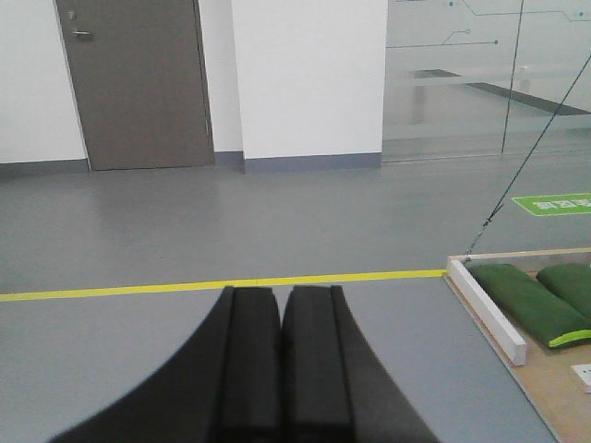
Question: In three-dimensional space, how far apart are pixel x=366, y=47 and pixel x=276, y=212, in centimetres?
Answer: ~123.2 centimetres

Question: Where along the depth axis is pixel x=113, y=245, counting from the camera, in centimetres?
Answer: ~224.2 centimetres

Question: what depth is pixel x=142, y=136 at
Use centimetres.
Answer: ~331.2 centimetres

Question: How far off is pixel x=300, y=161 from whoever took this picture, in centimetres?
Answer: ~315.1 centimetres

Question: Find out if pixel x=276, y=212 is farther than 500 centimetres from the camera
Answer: no

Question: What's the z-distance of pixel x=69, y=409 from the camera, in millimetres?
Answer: ~1279 millimetres

